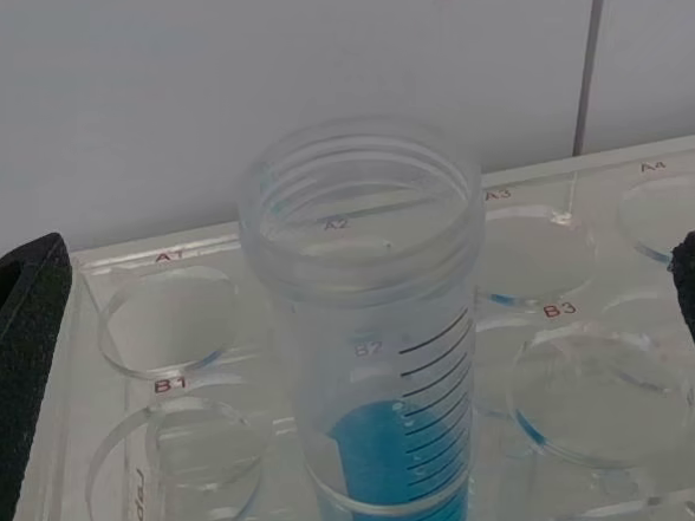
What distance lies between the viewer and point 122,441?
21.8 cm

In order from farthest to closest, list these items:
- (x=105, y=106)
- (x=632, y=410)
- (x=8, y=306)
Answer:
1. (x=105, y=106)
2. (x=632, y=410)
3. (x=8, y=306)

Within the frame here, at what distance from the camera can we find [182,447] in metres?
0.215

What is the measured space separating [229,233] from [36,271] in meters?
0.191

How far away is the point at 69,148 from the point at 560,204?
181mm

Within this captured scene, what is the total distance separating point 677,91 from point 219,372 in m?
0.212

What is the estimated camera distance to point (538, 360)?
0.225m

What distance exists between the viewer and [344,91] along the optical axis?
278 millimetres

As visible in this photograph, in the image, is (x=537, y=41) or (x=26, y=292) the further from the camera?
(x=537, y=41)

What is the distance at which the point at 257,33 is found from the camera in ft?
0.841

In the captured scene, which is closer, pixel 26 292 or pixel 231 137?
pixel 26 292

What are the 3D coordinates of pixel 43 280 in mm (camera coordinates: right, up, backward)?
(-44, -3, -107)

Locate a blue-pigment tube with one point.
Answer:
(387, 414)

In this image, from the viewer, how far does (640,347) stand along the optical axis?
223 millimetres

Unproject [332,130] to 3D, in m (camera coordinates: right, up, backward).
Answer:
(-0.006, 0.049, -0.288)

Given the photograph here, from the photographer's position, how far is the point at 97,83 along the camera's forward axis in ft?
0.839

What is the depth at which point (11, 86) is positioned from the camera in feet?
0.820

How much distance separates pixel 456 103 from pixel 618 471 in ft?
0.496
